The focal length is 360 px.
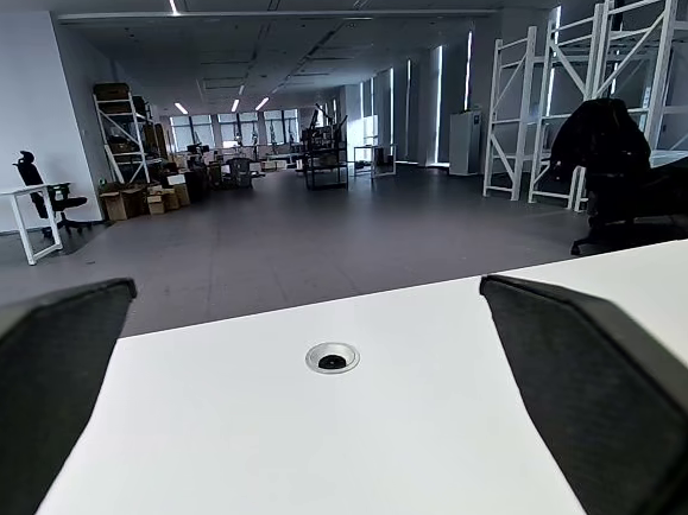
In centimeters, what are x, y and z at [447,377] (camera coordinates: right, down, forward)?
(10.9, 12.8, 37.6)

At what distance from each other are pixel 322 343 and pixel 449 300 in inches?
8.72

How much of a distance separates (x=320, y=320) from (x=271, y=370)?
0.127 meters

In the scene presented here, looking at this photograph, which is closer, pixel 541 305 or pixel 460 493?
pixel 541 305

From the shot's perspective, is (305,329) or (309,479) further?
(305,329)

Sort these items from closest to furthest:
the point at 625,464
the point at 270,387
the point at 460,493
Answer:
the point at 625,464, the point at 460,493, the point at 270,387

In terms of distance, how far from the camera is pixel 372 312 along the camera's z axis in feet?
1.744

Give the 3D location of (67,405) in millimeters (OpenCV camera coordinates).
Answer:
(-55, 29, 68)

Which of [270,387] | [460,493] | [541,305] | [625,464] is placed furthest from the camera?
[270,387]

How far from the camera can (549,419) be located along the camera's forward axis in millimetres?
69

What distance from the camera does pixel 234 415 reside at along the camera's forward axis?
0.333 metres

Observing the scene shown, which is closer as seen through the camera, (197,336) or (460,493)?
(460,493)

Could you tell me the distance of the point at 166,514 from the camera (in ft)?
0.776

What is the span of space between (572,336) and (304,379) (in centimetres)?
35.3

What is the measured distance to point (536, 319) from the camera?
0.241ft

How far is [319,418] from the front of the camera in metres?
0.324

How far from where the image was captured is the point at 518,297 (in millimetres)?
80

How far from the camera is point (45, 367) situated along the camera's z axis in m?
0.062

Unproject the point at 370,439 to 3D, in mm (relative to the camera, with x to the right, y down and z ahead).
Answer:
(22, 154, 295)

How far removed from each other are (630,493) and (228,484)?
28.1cm

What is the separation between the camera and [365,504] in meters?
0.238

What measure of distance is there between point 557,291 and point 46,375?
9.8cm

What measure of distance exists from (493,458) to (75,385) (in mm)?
292
